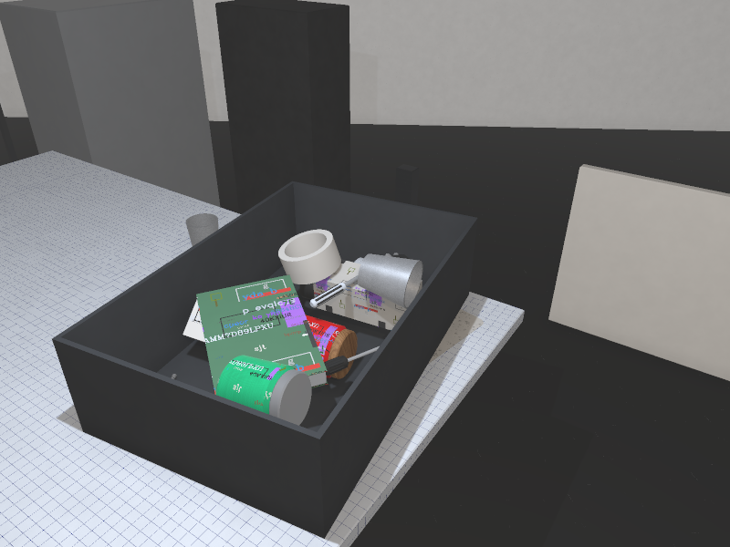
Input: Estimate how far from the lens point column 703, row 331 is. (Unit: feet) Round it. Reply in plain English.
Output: It's 6 feet away.
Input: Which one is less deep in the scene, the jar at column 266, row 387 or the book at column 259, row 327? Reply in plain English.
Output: It's the jar.
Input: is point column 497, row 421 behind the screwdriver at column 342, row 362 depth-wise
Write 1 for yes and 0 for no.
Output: 1
